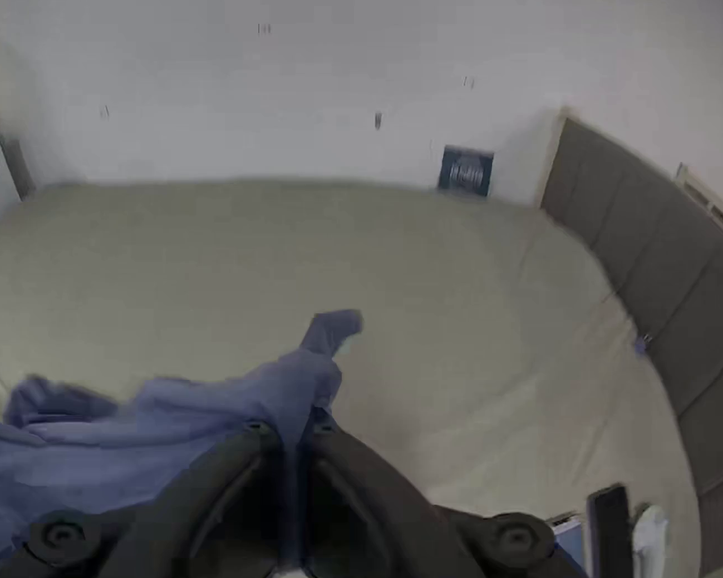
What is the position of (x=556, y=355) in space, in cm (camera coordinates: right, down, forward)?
(33.7, 11.4, 47.8)

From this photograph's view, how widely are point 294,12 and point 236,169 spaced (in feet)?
1.817

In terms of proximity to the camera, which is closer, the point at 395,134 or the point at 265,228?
the point at 265,228

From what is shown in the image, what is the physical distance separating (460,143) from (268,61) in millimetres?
644

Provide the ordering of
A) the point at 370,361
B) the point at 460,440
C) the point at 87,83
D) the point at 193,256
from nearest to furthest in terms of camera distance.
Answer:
1. the point at 460,440
2. the point at 370,361
3. the point at 193,256
4. the point at 87,83

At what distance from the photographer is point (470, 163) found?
96.9 cm

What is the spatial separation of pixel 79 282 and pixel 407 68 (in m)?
1.019

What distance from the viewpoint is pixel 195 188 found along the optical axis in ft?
2.818

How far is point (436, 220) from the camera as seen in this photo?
80.3 centimetres

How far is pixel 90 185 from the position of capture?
86.4 cm

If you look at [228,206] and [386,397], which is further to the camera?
[228,206]

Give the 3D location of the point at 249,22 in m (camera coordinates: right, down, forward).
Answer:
(-0.282, -0.773, 0.653)

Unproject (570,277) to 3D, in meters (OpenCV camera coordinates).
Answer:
(0.479, -0.019, 0.630)

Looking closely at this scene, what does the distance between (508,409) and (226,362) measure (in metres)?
0.413

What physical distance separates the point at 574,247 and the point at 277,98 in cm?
93.5

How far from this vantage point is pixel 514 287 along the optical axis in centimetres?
60.9

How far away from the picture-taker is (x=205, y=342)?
1.435ft

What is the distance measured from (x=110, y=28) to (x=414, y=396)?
1349 mm

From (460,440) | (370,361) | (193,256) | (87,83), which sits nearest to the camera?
(460,440)

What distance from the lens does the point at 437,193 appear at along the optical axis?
0.963 m

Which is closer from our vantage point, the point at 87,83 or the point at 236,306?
the point at 236,306

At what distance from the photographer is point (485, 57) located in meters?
0.741

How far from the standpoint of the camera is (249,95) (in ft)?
2.638
